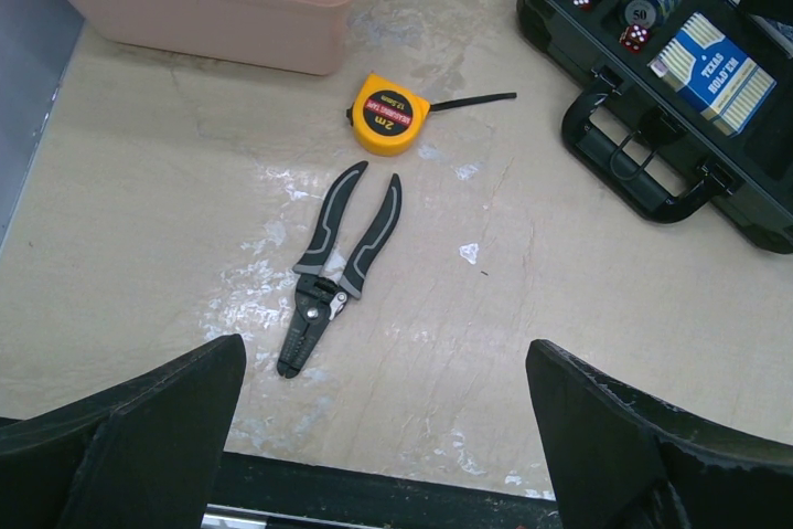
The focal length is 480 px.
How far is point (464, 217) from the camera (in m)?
0.397
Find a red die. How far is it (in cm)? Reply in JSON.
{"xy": [634, 38], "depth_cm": 39.8}
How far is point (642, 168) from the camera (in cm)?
39.7
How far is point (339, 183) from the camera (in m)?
0.374
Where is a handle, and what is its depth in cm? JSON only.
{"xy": [372, 243], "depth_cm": 36.9}
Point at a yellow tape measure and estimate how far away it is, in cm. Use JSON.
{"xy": [387, 115], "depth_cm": 38.0}
